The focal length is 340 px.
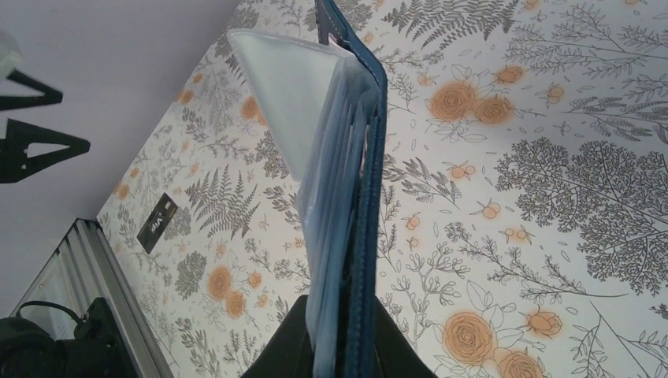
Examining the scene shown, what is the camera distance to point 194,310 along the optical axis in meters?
0.424

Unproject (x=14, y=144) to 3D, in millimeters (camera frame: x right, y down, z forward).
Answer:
(-307, -45, 320)

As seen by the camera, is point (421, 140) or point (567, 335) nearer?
point (567, 335)

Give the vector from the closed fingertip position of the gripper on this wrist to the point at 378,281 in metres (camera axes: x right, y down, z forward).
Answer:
(0.039, 0.051, 0.224)

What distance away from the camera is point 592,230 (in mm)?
251

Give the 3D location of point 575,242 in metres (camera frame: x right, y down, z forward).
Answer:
(0.182, 0.038, 0.254)

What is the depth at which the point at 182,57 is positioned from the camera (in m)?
0.629

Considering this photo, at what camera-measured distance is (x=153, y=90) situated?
62.3 cm

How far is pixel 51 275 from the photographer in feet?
2.055

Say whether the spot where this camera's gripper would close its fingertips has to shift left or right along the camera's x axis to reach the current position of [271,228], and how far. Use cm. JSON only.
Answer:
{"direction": "left", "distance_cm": 7.8}

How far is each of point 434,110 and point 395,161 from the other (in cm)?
6.5

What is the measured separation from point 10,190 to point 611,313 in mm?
804

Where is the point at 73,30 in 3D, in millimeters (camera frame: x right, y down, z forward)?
(-399, -246, 510)

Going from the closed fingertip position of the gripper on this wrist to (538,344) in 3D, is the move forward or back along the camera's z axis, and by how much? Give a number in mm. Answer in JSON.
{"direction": "forward", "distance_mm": 150}

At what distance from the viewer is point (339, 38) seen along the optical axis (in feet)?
0.310

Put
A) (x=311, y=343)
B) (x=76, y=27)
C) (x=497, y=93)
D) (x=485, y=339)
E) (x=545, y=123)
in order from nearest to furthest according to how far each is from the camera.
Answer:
(x=311, y=343)
(x=485, y=339)
(x=545, y=123)
(x=497, y=93)
(x=76, y=27)

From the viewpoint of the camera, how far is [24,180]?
56.2 centimetres

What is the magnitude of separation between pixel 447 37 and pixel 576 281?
27.0 cm

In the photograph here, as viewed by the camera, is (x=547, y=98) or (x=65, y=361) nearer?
(x=547, y=98)

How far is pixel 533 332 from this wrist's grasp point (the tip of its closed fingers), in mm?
223

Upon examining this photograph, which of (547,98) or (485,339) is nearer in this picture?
(485,339)

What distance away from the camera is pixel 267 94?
114 mm

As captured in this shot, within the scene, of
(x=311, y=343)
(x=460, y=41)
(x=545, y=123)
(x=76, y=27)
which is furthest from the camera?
(x=76, y=27)

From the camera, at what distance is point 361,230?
6.6 cm

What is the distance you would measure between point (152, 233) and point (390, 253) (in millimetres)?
389

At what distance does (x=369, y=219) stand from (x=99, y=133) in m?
0.693

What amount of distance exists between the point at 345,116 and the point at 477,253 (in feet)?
0.812
